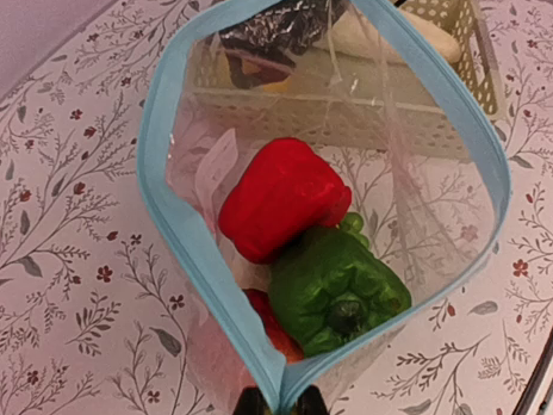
Looking through the camera, pixel (x=477, y=266) is about 332 mm away.
As far as I can tell, pixel (x=439, y=131) is 364 mm from the camera.
The camera sees pixel (x=82, y=396) at a depth of 312 mm.
From the lens, pixel (x=519, y=401) is about 287 mm away.
Pixel (x=521, y=80) appears at a camera distance of 437 mm.
